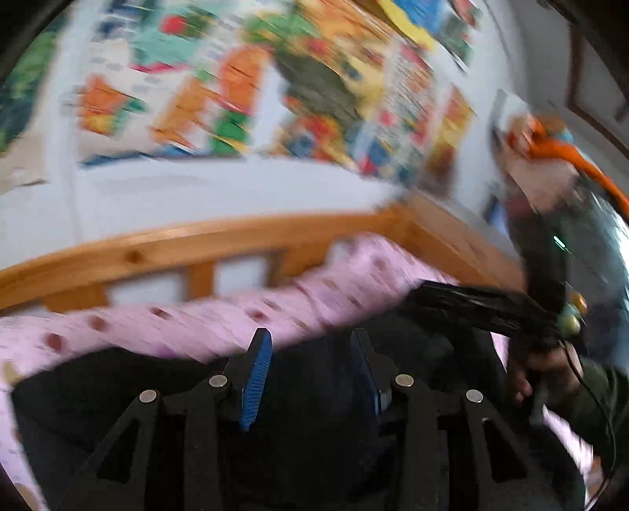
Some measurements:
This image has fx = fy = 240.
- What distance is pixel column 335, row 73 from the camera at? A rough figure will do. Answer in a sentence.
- Its depth is about 31 cm.
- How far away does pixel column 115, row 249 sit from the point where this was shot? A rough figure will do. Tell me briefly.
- Roughly 23 cm from the viewpoint.
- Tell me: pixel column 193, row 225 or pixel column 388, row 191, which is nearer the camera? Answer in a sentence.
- That would be pixel column 193, row 225.
